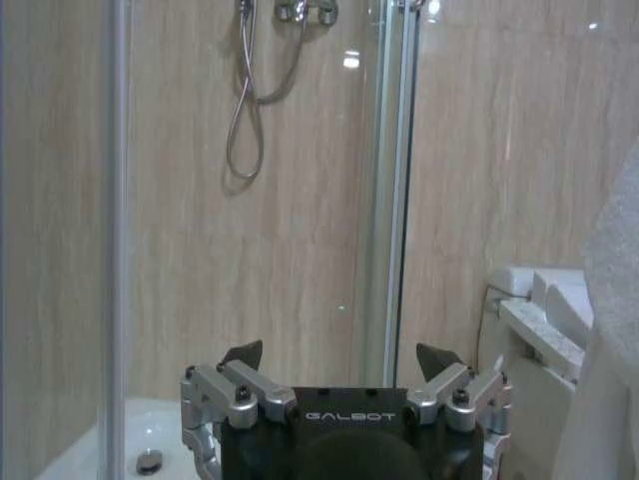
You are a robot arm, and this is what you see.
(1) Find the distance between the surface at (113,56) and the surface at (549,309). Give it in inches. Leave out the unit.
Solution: 38.9
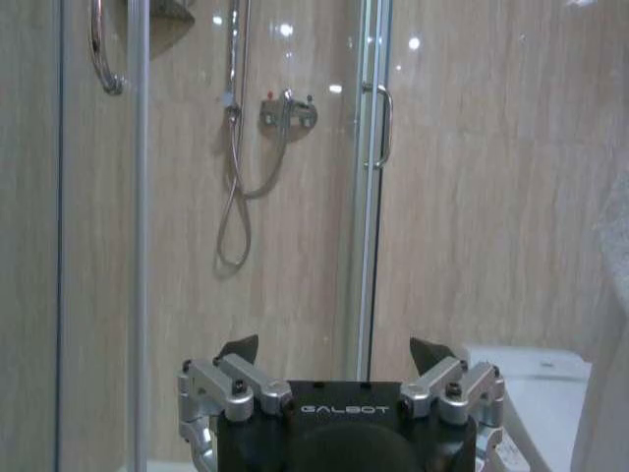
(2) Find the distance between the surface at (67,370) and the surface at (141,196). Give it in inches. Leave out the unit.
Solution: 7.9
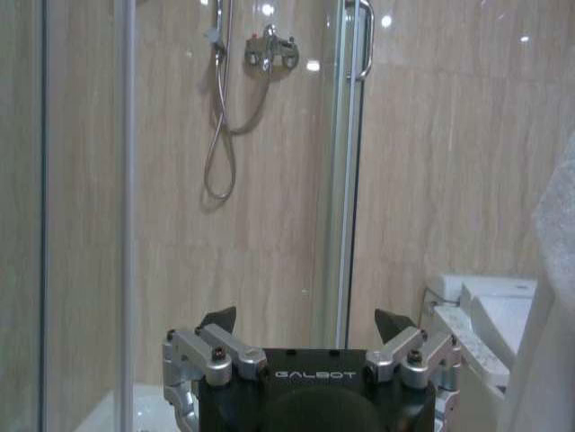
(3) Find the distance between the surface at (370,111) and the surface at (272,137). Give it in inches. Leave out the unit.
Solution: 15.8
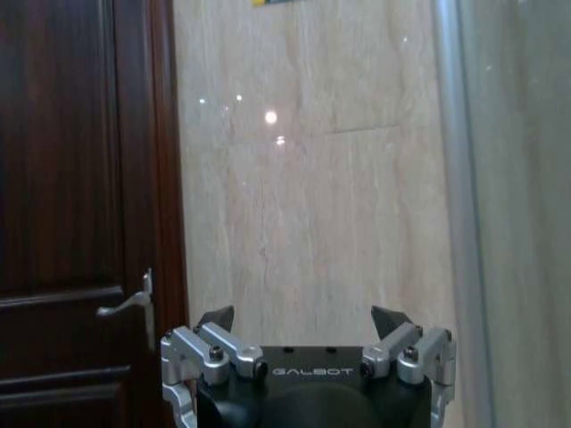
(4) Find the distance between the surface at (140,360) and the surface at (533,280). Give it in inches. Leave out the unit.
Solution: 32.8
